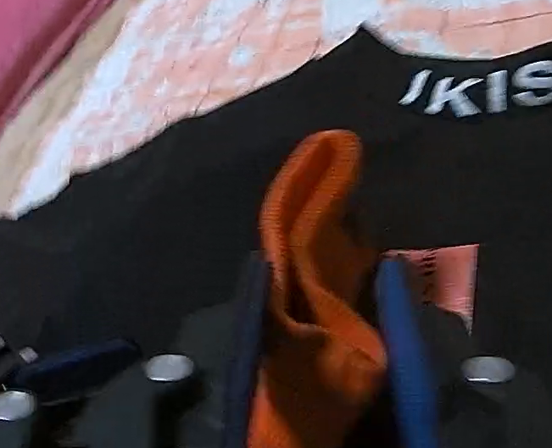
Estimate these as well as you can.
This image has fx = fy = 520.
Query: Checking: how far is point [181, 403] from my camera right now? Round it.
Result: Approx. 8 cm
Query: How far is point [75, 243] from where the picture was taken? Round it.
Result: Approx. 32 cm
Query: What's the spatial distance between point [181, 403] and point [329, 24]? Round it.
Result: Approx. 29 cm
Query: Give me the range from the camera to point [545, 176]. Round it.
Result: Approx. 17 cm
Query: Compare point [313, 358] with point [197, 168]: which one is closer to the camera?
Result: Point [313, 358]
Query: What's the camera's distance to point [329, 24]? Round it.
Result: Approx. 31 cm
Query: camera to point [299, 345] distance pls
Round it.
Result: Approx. 11 cm
